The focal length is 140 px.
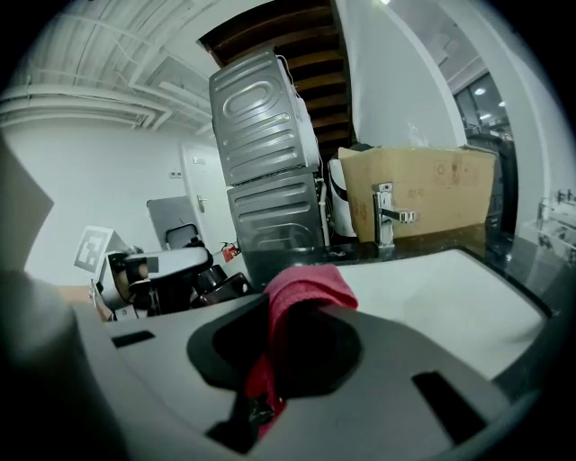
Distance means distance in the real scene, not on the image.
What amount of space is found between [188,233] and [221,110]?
1.575 metres

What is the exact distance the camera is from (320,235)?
2.200ft

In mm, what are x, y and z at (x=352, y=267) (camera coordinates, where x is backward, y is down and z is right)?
(-296, 92, 169)

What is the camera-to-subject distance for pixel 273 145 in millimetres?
604

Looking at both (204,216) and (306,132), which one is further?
(204,216)

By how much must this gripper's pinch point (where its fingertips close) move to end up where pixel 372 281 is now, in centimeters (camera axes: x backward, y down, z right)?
(-12.9, 5.2, 19.0)

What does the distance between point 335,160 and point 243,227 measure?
3.421 feet

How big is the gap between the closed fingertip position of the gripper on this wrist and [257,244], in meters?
0.694

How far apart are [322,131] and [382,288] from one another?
2236mm

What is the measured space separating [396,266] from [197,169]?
2755 mm

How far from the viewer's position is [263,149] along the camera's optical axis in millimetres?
621

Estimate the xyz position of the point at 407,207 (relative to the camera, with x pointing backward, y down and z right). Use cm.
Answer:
(-30.7, -6.3, 36.2)

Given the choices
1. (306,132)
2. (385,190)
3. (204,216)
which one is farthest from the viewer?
(204,216)

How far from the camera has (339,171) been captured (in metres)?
1.136

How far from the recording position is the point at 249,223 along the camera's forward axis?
2.504ft

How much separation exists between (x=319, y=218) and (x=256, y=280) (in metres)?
0.449

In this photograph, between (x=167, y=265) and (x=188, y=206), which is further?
(x=188, y=206)

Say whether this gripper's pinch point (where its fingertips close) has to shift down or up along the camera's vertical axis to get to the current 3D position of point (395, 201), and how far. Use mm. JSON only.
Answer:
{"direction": "up", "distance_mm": 131}

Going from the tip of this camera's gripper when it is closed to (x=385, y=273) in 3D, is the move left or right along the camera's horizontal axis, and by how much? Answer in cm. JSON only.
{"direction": "right", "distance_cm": 23.0}

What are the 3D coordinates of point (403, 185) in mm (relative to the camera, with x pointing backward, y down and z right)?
(-292, -121, 338)

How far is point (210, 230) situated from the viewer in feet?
7.380

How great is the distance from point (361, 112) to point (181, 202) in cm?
266.9

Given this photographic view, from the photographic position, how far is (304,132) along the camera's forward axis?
580 millimetres

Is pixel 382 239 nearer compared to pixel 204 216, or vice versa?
pixel 382 239

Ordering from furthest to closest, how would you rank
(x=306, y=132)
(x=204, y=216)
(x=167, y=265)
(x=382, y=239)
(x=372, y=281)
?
(x=204, y=216) > (x=306, y=132) > (x=382, y=239) > (x=372, y=281) > (x=167, y=265)

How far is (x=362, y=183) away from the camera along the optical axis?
0.453 metres

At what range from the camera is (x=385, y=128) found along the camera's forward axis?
91.2 centimetres
